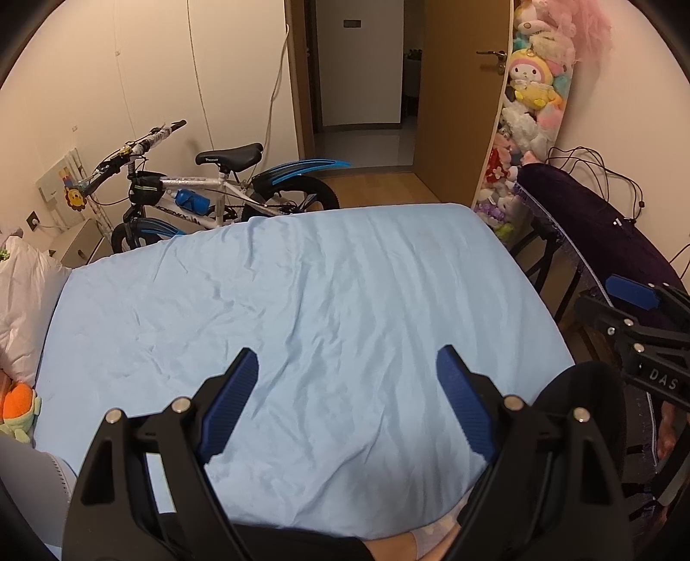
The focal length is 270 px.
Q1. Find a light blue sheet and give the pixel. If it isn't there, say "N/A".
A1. 324,281

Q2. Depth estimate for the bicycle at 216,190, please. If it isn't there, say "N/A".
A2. 0.871m.

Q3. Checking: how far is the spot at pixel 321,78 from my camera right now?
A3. 2.095m.

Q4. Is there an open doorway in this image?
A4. Yes.

